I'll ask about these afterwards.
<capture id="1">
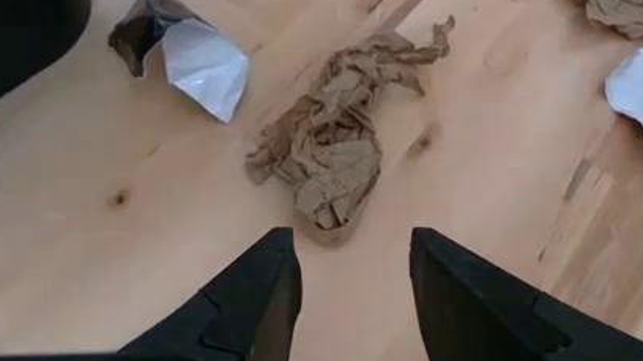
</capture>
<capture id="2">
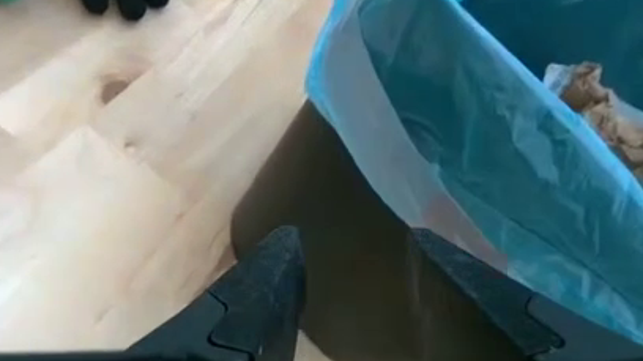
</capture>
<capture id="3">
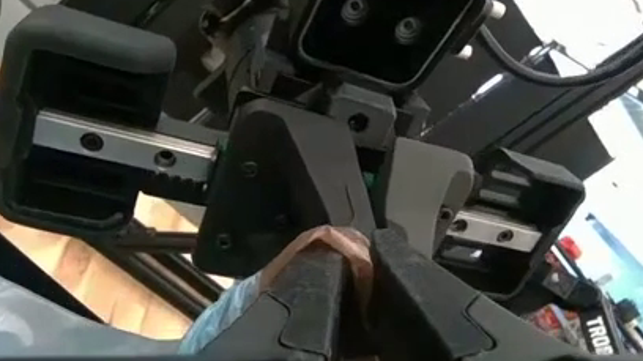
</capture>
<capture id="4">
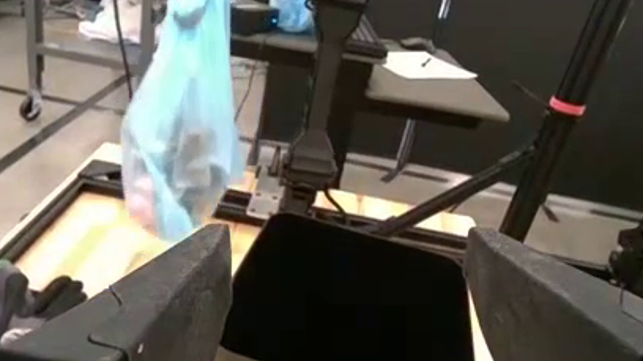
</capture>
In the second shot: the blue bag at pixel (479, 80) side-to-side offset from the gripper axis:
right 1.6 inches
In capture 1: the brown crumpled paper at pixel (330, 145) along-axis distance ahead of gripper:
4.6 inches
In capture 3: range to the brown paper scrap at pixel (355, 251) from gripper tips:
0.6 inches
